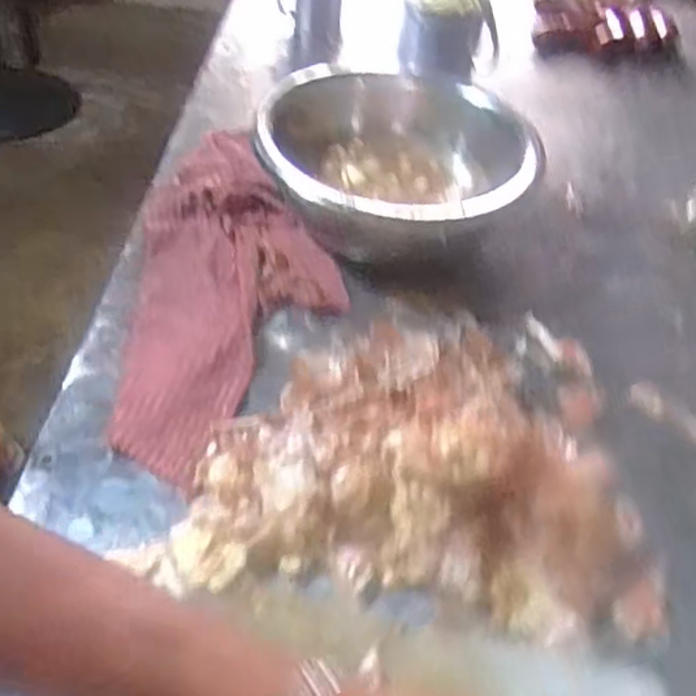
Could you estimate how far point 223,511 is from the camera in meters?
0.580

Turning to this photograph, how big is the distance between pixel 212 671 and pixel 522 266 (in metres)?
0.573

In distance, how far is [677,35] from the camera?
1.245m

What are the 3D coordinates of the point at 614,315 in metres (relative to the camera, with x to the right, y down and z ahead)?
(0.271, -0.033, 0.806)

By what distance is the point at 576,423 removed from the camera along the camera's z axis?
2.320ft

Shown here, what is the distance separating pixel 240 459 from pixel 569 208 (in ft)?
1.616

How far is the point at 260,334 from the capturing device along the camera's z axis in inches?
28.57

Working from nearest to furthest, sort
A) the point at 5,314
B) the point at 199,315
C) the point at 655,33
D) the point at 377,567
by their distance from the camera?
1. the point at 377,567
2. the point at 199,315
3. the point at 655,33
4. the point at 5,314

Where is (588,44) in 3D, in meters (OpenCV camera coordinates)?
(0.375, -0.471, 1.191)

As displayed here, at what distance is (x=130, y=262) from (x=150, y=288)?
3.50 inches

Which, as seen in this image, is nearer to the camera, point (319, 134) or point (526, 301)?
point (526, 301)

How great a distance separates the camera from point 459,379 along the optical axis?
65.5cm

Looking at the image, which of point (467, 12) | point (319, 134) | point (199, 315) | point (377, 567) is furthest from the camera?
point (467, 12)

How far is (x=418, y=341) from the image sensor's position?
0.665 m

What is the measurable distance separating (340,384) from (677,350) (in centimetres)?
35.7

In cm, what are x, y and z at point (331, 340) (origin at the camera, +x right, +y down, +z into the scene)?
(-1.4, -0.8, 71.4)

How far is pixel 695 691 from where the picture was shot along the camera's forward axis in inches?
21.29

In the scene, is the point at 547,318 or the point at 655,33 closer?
the point at 547,318

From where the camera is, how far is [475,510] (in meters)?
0.577

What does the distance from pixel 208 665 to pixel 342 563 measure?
23.6 cm

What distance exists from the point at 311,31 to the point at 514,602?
2.974ft

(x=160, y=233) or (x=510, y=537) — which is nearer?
(x=510, y=537)

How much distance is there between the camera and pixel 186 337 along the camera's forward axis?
711 mm
